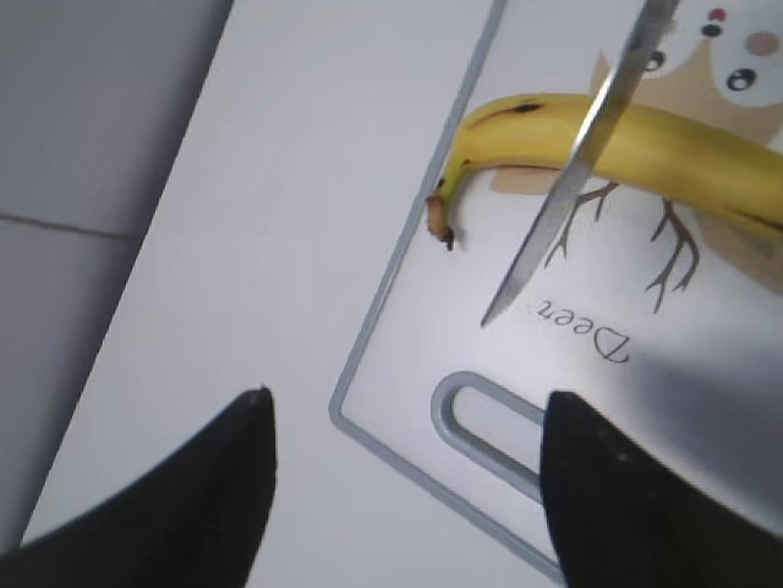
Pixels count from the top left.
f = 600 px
depth from camera for the banana
A: 0.111 m
B: 0.244 m
C: 0.164 m
B
wrist cam: the banana above or below the jaws' center line, how far
A: down: 0.028 m
B: up: 0.028 m
B
Left or right of the claw is the banana?
A: left
B: right
B
